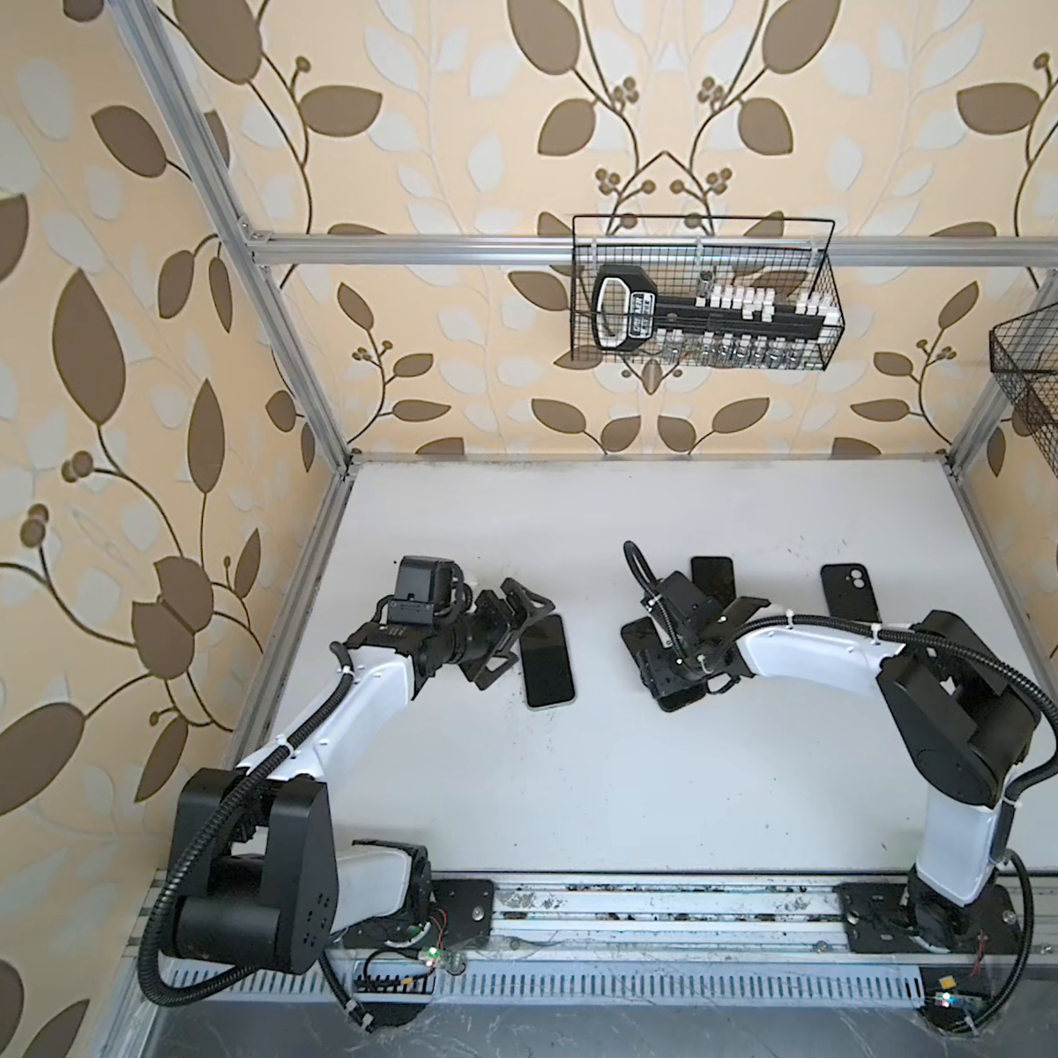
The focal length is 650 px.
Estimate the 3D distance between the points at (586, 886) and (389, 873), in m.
0.27
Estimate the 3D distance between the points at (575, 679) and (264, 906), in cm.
55.5
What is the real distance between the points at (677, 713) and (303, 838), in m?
0.55
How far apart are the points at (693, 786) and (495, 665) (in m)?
0.31
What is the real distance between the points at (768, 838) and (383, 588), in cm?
56.2
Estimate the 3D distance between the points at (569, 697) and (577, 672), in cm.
4.5
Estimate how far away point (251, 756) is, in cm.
46.8
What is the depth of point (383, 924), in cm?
68.7
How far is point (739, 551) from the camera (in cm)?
109.3
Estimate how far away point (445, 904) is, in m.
0.76
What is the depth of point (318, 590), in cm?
105.9
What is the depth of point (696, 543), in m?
1.09
